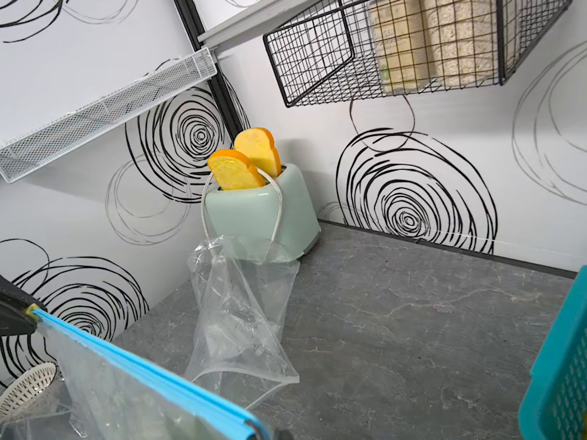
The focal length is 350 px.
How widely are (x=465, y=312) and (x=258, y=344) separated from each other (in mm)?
285

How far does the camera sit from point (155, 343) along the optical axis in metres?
0.651

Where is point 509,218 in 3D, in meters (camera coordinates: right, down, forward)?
(0.319, 0.001, 0.551)

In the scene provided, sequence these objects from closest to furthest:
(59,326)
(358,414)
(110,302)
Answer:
(59,326)
(358,414)
(110,302)

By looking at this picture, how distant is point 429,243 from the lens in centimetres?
66.7

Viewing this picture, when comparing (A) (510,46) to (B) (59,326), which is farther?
(A) (510,46)

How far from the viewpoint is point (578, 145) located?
447mm

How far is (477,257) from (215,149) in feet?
2.070

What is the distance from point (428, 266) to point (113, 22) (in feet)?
2.451

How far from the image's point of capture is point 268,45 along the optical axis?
450 mm

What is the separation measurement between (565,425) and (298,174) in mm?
514

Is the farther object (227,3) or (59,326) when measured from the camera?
(227,3)

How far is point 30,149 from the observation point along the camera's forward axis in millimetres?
593

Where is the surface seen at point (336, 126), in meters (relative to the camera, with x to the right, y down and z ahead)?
(0.079, -0.165, 0.696)

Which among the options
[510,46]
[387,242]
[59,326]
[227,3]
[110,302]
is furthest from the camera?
[110,302]

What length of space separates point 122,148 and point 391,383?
68.0cm

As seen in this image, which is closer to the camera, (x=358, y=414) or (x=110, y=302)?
(x=358, y=414)

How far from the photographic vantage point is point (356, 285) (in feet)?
1.983

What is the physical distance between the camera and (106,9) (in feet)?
2.322

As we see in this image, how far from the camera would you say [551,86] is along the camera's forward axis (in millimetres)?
438

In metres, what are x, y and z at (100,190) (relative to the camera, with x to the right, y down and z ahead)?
(-0.418, -0.057, 0.735)

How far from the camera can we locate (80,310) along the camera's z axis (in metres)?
0.731

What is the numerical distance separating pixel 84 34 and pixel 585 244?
897 mm
